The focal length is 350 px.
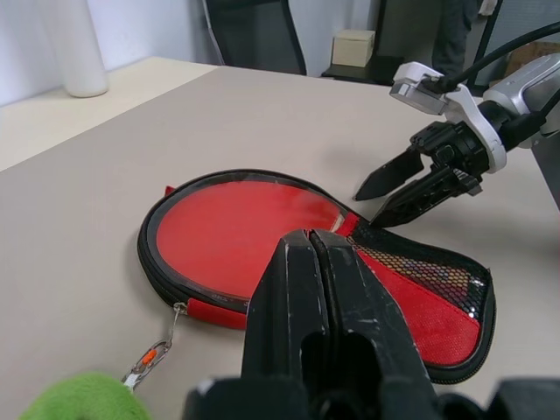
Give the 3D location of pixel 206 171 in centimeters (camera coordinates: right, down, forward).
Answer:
(-8.3, -4.5, 38.9)

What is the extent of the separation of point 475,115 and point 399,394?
0.259 m

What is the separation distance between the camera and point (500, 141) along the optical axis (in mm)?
255

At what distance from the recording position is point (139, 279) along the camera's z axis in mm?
264

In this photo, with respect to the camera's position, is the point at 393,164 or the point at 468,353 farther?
the point at 393,164

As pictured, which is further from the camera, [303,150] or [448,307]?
[303,150]

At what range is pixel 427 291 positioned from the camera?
229 millimetres

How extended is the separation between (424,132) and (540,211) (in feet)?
0.534

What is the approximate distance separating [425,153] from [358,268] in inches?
9.13

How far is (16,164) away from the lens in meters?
0.408

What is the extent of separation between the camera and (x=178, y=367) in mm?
205

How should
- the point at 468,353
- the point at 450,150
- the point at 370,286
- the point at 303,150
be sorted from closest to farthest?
the point at 370,286 → the point at 468,353 → the point at 450,150 → the point at 303,150

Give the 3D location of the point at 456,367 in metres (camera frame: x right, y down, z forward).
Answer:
(0.096, 0.085, 0.185)

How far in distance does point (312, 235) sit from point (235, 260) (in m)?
0.171

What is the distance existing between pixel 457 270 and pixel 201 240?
193 millimetres

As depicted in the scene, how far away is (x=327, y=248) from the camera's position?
8.0 cm

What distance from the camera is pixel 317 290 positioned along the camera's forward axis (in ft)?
0.221

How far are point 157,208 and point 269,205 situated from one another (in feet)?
0.329

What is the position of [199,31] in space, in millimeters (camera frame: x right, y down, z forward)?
(-240, -541, 1021)

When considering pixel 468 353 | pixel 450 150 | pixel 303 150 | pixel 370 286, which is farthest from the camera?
pixel 303 150

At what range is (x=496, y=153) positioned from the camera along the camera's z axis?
0.254 meters

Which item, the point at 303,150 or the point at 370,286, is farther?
the point at 303,150

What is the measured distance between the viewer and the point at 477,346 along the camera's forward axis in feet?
0.644
